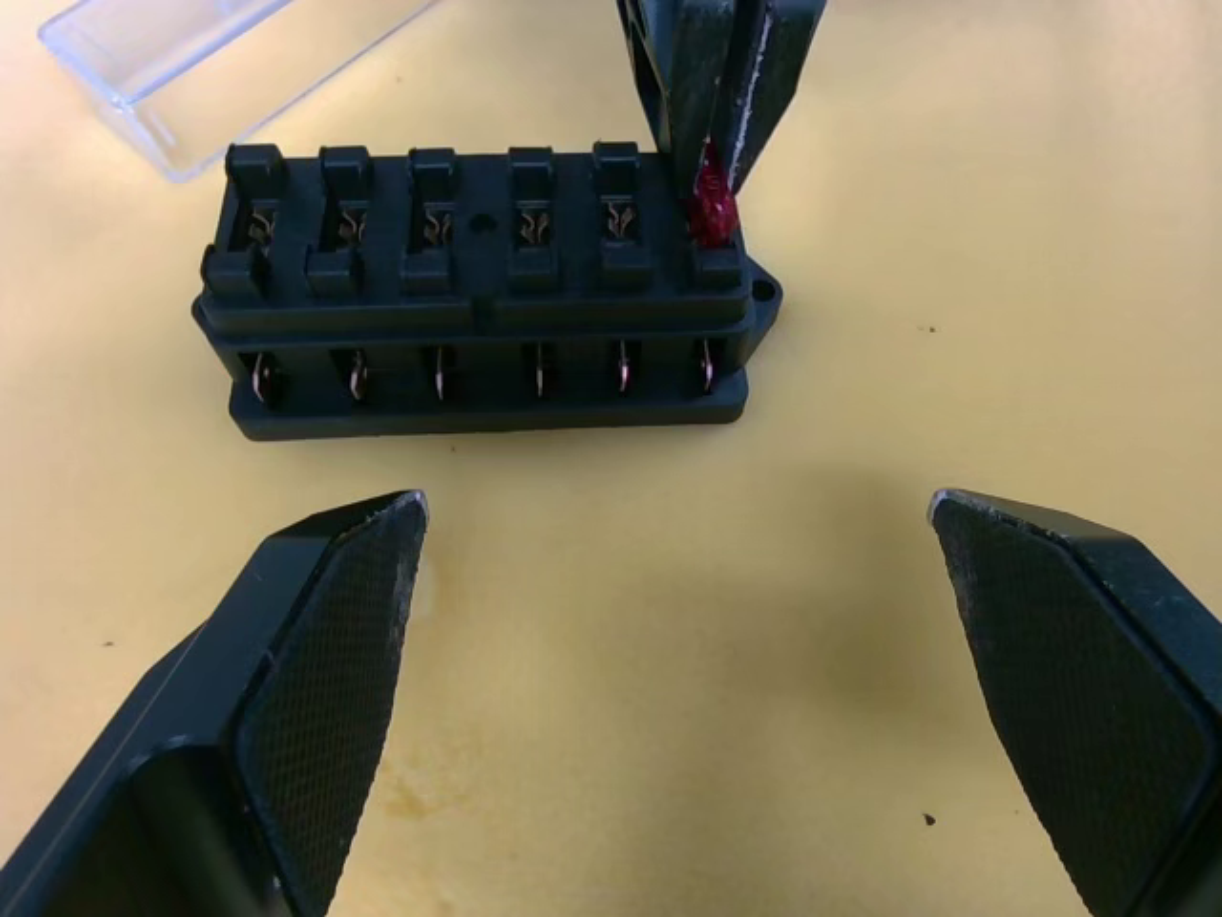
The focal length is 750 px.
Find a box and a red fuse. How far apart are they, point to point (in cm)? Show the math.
Box: pixel (487, 287), depth ≈ 11.0 cm
Red fuse: pixel (711, 197), depth ≈ 10.7 cm
Gap across the image ≈ 3.5 cm
Depth gap = 11.0 - 10.7 = 0.3 cm
Distance = sqrt(gap across the image^2 + depth gap^2) = sqrt(3.5^2 + 0.3^2) = 3.5 cm
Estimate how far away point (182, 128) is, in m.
0.15
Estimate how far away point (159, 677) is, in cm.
6.0
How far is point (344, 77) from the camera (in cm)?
16.1
